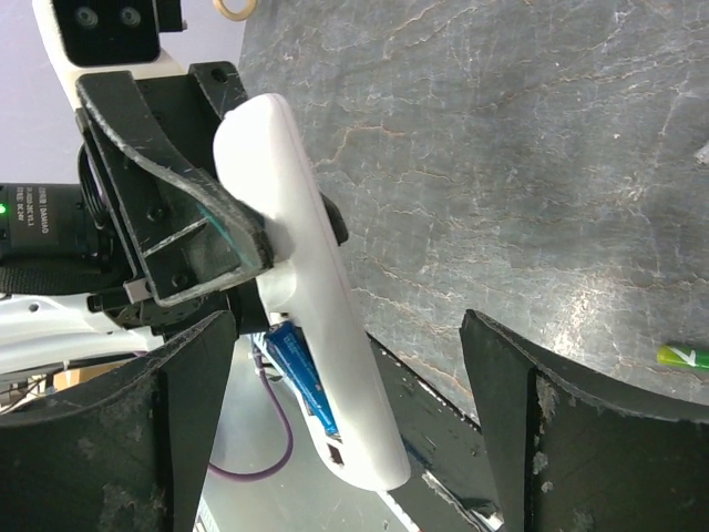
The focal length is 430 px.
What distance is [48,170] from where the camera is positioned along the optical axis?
57.5 cm

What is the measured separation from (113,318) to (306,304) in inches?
9.26

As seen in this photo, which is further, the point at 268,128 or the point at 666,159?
the point at 666,159

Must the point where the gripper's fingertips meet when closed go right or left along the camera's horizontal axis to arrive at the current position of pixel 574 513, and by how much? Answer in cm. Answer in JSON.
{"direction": "right", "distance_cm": 4.3}

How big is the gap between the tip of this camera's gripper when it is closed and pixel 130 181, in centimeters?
11.0

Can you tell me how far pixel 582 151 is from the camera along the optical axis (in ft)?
0.869

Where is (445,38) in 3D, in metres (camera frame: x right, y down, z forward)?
(0.074, -0.180, 0.339)

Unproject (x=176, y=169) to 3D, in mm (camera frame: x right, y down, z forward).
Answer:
(-63, -35, 155)

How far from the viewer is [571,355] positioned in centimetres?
27.2

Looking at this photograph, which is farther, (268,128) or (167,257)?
(167,257)

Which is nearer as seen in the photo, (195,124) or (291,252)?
(291,252)

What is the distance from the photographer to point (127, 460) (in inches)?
3.09

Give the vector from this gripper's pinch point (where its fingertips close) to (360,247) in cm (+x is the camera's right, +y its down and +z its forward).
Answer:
(1.0, -3.6, 27.0)

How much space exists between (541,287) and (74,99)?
0.923ft

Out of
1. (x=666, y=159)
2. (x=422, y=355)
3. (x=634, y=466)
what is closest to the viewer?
(x=634, y=466)

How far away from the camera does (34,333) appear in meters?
0.313

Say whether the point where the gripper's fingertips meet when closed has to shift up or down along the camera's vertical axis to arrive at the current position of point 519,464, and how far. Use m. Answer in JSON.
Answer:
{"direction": "down", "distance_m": 0.028}

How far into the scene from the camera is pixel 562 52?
27.2 cm

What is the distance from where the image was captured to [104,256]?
25.1 centimetres

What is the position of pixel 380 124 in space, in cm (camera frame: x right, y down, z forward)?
(2.6, -13.0, 39.6)

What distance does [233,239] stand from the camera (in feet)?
0.445

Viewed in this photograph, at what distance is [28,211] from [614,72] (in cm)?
33.5

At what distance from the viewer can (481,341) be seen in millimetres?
127

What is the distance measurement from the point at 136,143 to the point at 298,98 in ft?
1.187

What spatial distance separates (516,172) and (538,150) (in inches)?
0.78

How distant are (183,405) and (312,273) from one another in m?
0.053

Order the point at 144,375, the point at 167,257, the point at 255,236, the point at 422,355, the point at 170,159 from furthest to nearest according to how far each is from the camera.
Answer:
the point at 422,355, the point at 167,257, the point at 170,159, the point at 255,236, the point at 144,375
